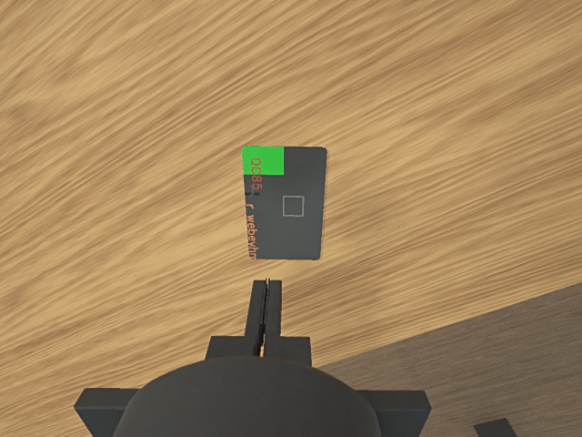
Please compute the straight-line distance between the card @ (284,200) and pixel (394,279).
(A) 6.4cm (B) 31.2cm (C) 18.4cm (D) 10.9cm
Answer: (D)
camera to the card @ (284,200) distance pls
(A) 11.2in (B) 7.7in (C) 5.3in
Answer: (B)
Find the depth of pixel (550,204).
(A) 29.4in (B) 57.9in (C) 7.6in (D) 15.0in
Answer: (C)
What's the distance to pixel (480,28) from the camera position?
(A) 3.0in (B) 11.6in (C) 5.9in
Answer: (C)
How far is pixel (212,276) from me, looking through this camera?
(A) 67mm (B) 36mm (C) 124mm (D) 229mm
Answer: (D)
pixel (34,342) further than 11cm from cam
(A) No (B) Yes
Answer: (B)
